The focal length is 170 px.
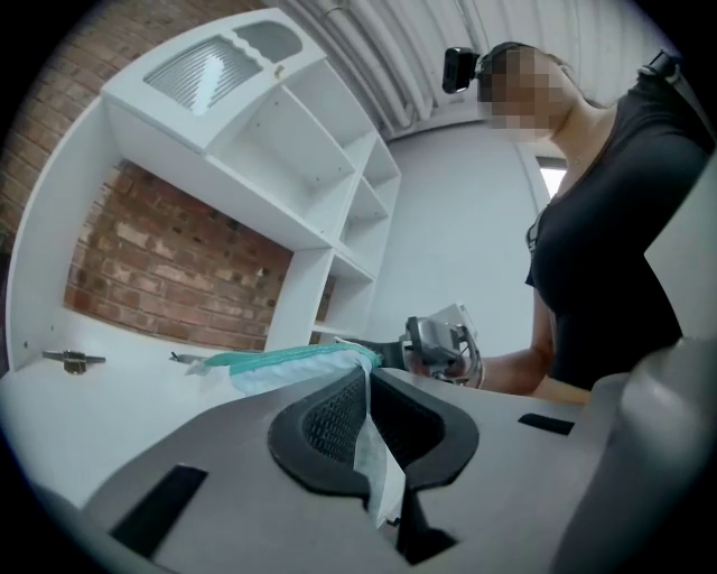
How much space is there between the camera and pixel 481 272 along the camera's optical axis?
0.71 m

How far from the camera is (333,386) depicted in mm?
82

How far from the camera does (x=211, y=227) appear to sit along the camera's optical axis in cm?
44.8

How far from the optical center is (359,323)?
707 mm

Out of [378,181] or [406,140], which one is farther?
[406,140]

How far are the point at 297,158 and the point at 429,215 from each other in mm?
763

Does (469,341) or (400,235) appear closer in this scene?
(469,341)

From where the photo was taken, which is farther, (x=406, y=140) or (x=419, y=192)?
(x=406, y=140)

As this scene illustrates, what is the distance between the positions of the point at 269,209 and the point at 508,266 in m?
0.96

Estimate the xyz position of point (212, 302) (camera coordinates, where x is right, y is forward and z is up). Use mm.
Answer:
(-531, 480, -53)

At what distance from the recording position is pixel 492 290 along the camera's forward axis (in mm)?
661

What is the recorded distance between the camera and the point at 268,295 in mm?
665

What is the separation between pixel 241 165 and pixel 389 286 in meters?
0.85

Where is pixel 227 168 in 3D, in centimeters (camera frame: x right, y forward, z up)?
(-27.7, 24.9, 24.3)

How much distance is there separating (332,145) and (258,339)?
79.7 cm

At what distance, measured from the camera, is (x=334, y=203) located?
572 millimetres

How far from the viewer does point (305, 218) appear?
25.79 inches
